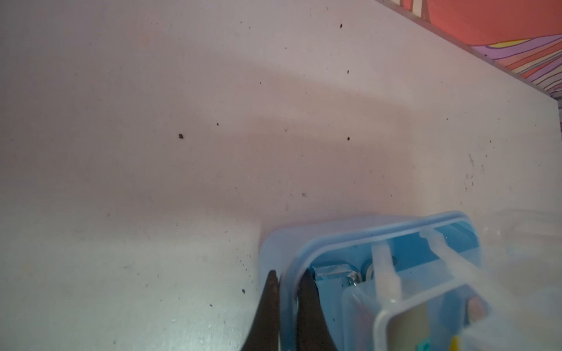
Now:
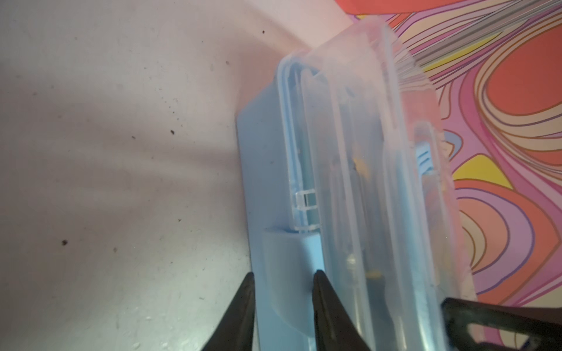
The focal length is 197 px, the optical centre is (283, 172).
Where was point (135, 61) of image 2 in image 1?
[218, 231]
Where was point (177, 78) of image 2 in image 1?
[252, 235]
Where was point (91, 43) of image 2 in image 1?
[186, 227]
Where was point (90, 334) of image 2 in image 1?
out of view
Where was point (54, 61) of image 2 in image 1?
[161, 254]
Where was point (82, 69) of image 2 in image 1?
[179, 253]
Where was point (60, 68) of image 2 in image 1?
[164, 258]
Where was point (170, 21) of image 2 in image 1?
[251, 175]
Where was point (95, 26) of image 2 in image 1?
[191, 209]
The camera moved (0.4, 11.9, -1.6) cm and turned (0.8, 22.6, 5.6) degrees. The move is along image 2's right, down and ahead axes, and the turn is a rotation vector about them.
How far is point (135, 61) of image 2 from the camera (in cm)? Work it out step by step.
In image 1: (218, 231)
Lens distortion: small, but non-square pixels can throw off triangulation
Depth by eye ≈ 13.2 cm
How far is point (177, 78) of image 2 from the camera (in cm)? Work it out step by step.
In image 1: (252, 235)
Lens distortion: small, but non-square pixels can throw off triangulation
Depth by eye ≈ 14.9 cm
